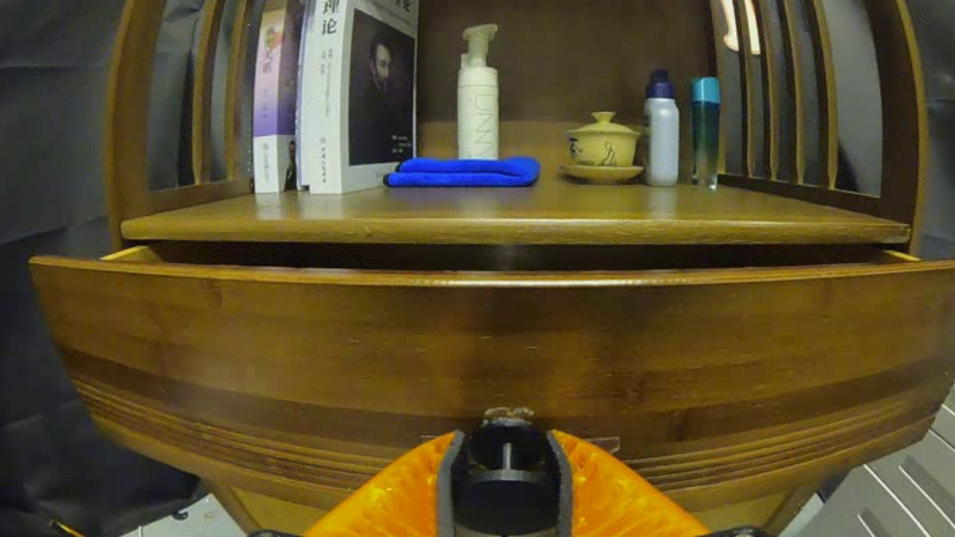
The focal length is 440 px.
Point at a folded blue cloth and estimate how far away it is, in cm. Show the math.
Pixel: (464, 173)
Edges: (394, 172), (540, 172)
Apparent size = 540 - 394 = 146 px
Actual size ≈ 14.2 cm
Depth = focal length × actual size / apparent size = 440 × 14.2 / 146 = 42.8 cm
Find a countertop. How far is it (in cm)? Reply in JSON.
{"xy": [708, 221], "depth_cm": 21.4}
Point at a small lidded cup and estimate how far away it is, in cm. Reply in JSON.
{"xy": [602, 139], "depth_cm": 41.9}
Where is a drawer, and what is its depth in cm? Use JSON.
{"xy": [506, 352], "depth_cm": 14.7}
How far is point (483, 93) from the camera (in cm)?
43.1
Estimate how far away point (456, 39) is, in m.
0.512
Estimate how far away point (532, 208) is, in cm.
25.8
